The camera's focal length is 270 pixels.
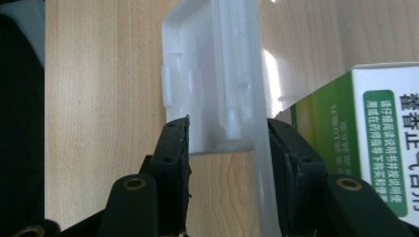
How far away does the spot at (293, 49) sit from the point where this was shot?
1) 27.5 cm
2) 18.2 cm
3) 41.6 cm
2
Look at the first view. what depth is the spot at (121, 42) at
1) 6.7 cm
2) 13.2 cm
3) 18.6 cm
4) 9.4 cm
3
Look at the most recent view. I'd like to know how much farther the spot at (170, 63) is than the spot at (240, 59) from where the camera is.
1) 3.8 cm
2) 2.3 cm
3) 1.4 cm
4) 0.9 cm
1
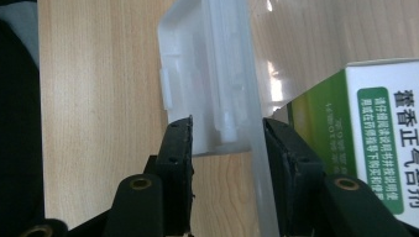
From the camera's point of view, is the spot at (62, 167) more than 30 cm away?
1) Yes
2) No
2
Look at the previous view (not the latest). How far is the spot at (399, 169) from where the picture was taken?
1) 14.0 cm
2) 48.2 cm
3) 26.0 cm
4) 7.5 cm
4
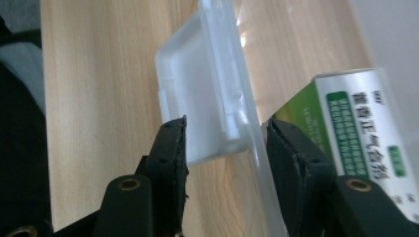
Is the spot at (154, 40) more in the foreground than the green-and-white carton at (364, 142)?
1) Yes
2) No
2
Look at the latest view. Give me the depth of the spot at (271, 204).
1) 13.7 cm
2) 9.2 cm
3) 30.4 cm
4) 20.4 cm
2
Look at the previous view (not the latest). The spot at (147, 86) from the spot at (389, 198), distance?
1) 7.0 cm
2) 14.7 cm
2
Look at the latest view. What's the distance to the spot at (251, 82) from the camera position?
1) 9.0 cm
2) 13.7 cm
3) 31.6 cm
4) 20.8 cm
4
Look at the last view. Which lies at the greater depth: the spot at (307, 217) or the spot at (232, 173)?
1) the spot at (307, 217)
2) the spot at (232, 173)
2
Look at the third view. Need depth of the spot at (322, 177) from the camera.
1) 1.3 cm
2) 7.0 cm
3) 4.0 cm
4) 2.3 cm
2
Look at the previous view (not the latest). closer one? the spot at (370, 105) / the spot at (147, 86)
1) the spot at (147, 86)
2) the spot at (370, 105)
2
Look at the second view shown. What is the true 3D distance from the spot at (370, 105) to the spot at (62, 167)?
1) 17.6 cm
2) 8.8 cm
1
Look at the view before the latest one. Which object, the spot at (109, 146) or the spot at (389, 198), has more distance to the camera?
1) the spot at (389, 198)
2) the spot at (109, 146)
2
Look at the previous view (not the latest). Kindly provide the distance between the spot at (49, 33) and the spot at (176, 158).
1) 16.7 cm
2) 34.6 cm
1
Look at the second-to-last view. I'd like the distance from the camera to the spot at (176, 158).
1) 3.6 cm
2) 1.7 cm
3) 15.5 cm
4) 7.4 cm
4
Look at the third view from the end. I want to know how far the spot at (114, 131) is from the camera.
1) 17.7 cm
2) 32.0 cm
1
